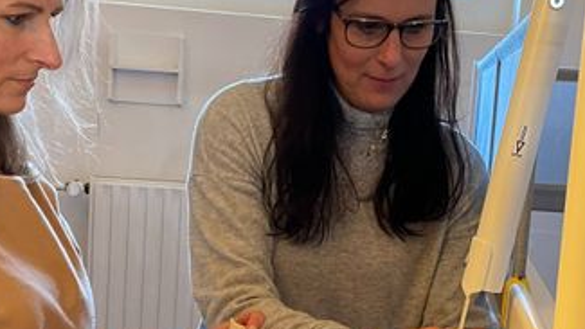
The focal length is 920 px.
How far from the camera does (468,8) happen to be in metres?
2.51

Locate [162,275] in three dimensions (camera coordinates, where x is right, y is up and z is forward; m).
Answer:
(-0.33, -0.28, 2.32)

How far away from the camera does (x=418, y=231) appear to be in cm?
112

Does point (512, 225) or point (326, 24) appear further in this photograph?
point (326, 24)

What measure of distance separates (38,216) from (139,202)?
4.62 feet

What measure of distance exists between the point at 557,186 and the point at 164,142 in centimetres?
117

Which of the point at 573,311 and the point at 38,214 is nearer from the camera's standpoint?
the point at 573,311

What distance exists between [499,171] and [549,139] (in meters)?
0.82

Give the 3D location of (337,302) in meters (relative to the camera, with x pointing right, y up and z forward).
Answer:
(0.06, -0.17, 1.12)

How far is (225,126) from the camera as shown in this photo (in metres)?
1.10

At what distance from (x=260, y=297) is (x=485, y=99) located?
715 mm

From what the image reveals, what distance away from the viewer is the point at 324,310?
112 centimetres

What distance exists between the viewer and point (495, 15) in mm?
2500

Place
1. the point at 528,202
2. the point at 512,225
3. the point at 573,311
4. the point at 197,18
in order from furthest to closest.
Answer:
the point at 197,18 > the point at 528,202 > the point at 512,225 > the point at 573,311

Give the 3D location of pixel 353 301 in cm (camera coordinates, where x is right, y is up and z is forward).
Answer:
(8, -17, 112)

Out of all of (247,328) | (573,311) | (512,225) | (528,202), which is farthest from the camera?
(528,202)

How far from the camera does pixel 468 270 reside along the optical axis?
0.83 meters

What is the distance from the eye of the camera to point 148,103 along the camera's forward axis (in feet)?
7.74

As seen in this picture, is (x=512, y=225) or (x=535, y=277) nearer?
(x=512, y=225)

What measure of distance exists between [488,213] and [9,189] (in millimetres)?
452

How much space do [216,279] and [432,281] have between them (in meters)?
0.27

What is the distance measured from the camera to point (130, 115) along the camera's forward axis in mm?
2365

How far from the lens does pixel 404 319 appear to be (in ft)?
3.71
